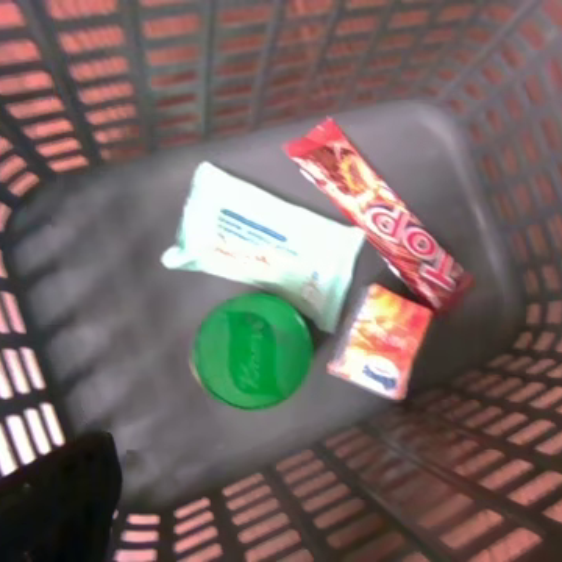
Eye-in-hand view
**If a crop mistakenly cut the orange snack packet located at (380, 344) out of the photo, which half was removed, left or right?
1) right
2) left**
1)

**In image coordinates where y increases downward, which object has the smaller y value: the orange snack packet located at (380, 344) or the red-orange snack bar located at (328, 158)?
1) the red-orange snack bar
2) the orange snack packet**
1)

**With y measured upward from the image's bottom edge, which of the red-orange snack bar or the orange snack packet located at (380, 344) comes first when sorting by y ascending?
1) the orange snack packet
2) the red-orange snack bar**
1)

